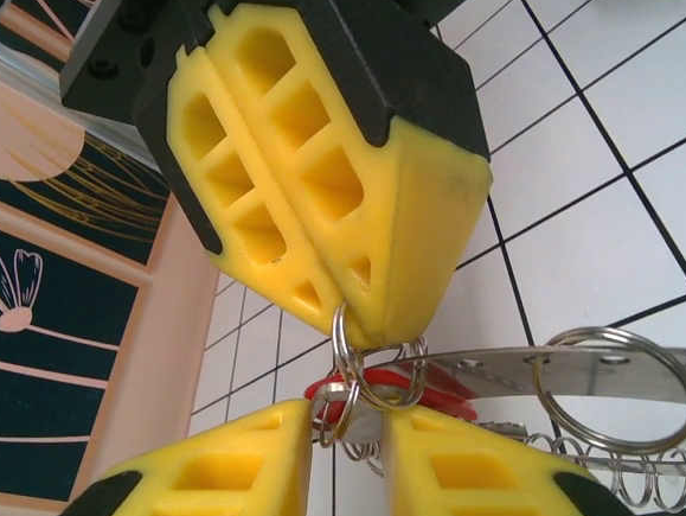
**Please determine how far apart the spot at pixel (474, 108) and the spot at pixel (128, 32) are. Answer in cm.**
It's about 7.6 centimeters.

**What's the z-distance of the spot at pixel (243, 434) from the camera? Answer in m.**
The spot at pixel (243, 434) sits about 0.076 meters away.

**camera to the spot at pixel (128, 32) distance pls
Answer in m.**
0.099 meters from the camera.

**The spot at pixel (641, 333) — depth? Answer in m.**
About 0.270 meters from the camera.

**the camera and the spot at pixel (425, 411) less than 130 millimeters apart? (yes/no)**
yes

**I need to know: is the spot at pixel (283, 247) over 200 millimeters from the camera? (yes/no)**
no

